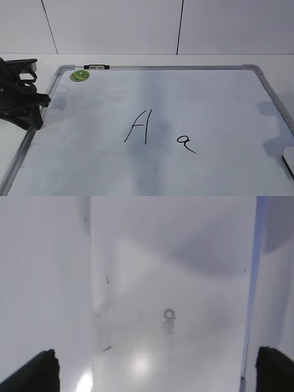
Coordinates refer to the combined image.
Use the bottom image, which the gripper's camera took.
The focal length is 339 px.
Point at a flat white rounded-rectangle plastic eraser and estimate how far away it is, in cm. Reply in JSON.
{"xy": [172, 305], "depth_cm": 13.1}
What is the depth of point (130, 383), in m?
0.141
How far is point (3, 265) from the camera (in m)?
0.158
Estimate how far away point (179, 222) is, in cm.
12.5
